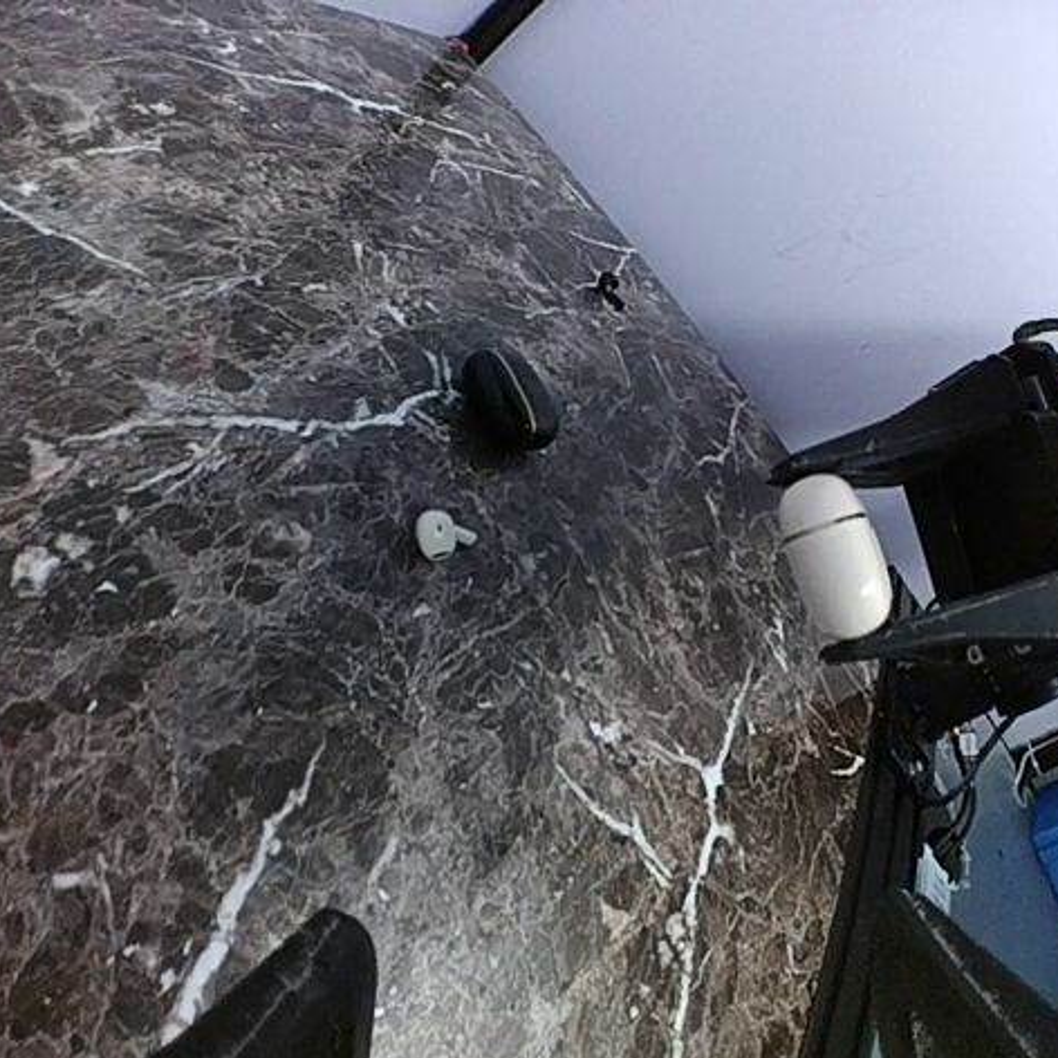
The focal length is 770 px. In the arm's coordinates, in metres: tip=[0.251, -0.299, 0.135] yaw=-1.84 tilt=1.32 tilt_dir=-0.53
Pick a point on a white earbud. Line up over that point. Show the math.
White earbud: at (438, 536)
Where the gripper would land: (265, 1012)
Error right in the image ≈ 0.018 m
Error up in the image ≈ 0.174 m
Image right, in the arm's axes = (cos(yaw), sin(yaw)) = (cos(-1.84), sin(-1.84)) = (-0.266, -0.964)
Image up, in the arm's axes = (-sin(yaw), cos(yaw)) = (0.964, -0.266)
Move = error right × image right + error up × image up = 0.018 × (-0.266, -0.964) + 0.174 × (0.964, -0.266) = (0.163, -0.064) m
New position = tip + move = (0.251, -0.299) + (0.163, -0.064) = (0.414, -0.363) m
Length of the move = √(0.163² + (-0.064)²) = 0.175 m
Already lined up (within 0.02 m)? 0.175 ≥ 0.02, so no
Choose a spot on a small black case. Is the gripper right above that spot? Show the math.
Small black case: at (514, 409)
Where the gripper would land: (265, 1012)
Error right in the image ≈ 0.035 m
Error up in the image ≈ 0.263 m
Image right, in the arm's axes = (cos(yaw), sin(yaw)) = (cos(-1.84), sin(-1.84)) = (-0.266, -0.964)
Image up, in the arm's axes = (-sin(yaw), cos(yaw)) = (0.964, -0.266)
Move = error right × image right + error up × image up = 0.035 × (-0.266, -0.964) + 0.263 × (0.964, -0.266) = (0.244, -0.104) m
New position = tip + move = (0.251, -0.299) + (0.244, -0.104) = (0.495, -0.403) m
Length of the move = √(0.244² + (-0.104)²) = 0.265 m
Lined up (within 0.02 m)? 0.265 ≥ 0.02, so no
